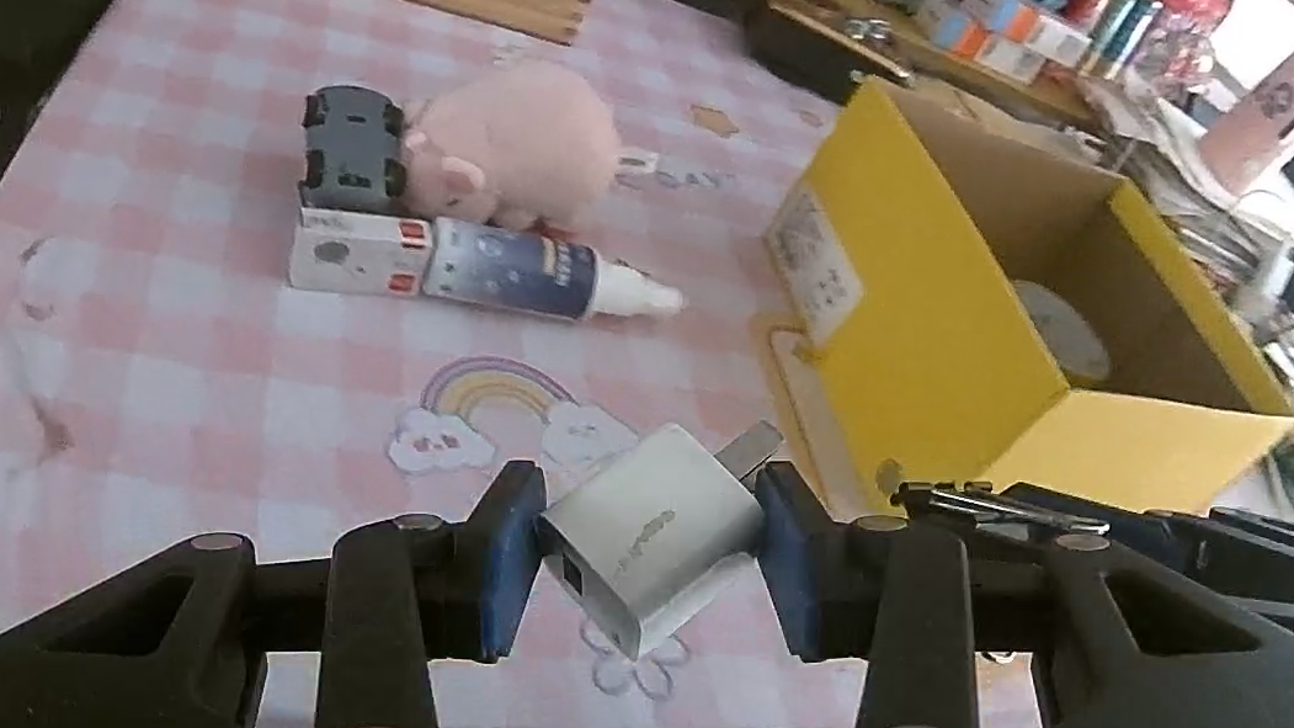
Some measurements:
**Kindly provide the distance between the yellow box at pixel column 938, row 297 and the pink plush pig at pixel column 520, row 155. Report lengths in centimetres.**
about 19.4 cm

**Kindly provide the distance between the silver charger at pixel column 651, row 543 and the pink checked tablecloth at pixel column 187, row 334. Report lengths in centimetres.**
about 25.3 cm

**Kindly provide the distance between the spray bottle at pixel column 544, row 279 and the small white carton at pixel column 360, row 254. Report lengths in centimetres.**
about 7.8 cm

